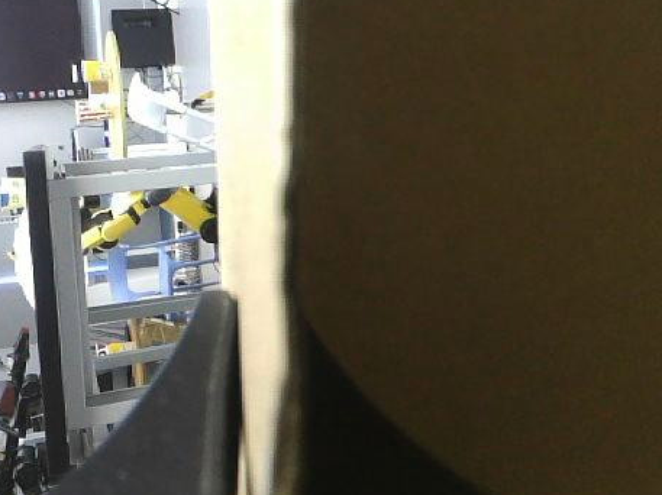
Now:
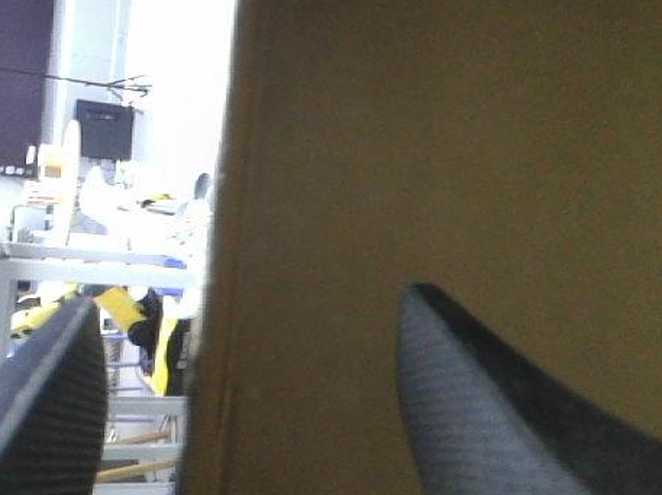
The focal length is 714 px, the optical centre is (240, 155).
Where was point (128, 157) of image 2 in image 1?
[172, 60]
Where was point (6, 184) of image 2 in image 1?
[60, 108]
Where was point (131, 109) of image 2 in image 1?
[166, 10]
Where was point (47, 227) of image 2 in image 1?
[107, 144]
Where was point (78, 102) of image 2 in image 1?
[113, 12]
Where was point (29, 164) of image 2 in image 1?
[76, 83]
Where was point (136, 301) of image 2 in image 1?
[204, 201]
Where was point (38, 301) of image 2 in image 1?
[110, 215]
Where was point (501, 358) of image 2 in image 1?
on the gripper
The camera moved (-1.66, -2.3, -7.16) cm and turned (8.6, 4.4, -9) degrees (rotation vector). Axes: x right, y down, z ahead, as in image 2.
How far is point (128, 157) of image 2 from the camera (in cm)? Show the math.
In image 1: (172, 60)
Lens distortion: small
Corrected for the turn = (172, 60) rotated by (-8.6, -4.4, 9) degrees = (125, 153)
Disparity in y = 153 - 157 = -4 px, too small to triangulate
Depth ~ 582.0 cm
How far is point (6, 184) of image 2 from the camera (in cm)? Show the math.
In image 1: (60, 108)
Lens distortion: small
Corrected for the turn = (60, 108) rotated by (-8.6, -4.4, 9) degrees = (2, 183)
Disparity in x = 2 - 6 = -4 px, too small to triangulate
Depth ~ 593.6 cm
